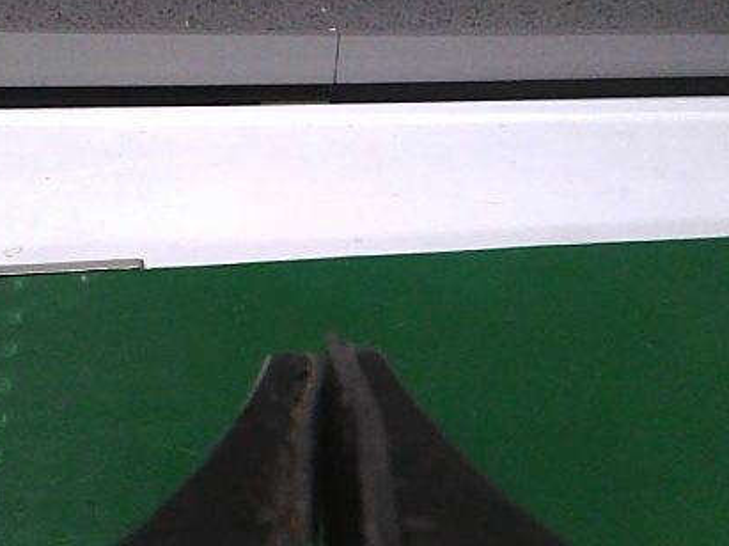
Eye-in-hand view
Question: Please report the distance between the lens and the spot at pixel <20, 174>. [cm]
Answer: 47.5 centimeters.

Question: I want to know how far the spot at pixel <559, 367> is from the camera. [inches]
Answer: 13.6 inches.

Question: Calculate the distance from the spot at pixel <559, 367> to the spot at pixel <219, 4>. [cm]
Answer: 27.4 centimeters.

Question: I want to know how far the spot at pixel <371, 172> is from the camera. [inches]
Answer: 19.8 inches.

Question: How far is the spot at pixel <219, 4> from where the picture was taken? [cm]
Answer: 47.3 centimeters.

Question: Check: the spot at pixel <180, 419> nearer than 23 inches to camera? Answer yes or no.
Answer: Yes.

